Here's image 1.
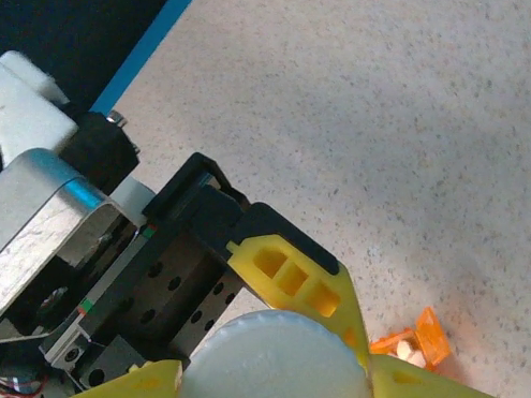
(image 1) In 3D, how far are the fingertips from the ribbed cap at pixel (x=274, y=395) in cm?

1.4

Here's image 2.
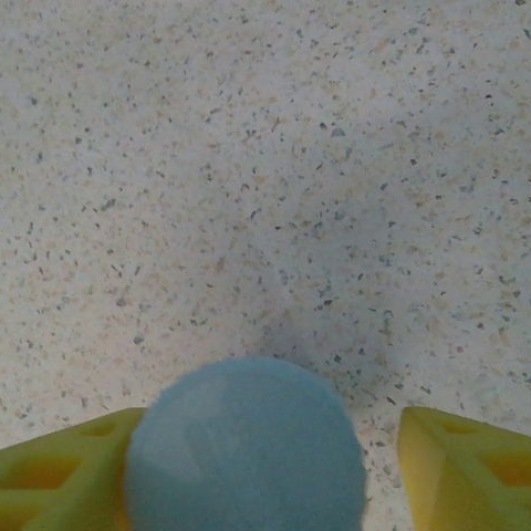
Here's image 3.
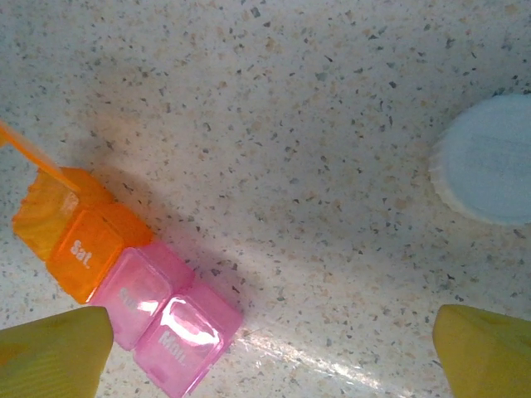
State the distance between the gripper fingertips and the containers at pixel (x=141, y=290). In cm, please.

6.6

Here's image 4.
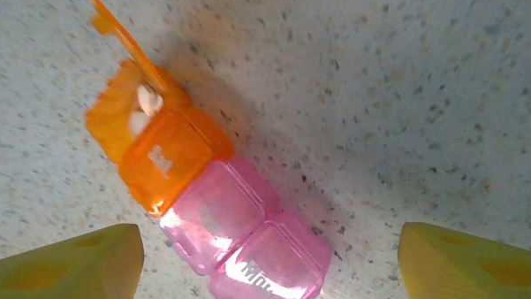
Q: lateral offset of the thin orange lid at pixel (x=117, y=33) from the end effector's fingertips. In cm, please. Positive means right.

-4.6

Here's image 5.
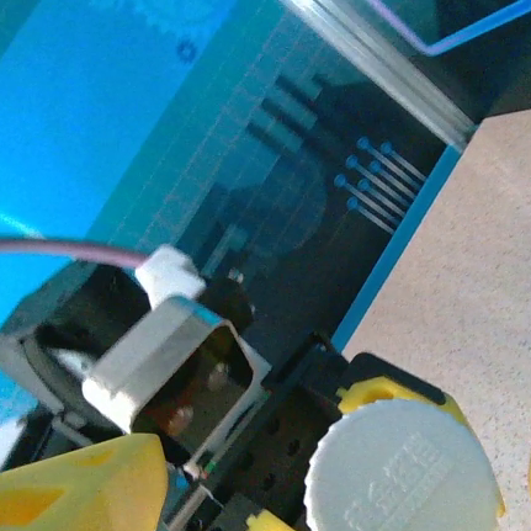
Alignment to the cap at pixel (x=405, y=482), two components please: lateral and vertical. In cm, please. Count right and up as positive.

1.3, -1.3

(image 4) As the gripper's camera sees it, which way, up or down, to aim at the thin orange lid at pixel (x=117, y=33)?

up

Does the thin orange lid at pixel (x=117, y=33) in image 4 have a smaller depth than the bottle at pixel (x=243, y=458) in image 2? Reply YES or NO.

NO

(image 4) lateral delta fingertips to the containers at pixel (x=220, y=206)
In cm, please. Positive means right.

-1.8

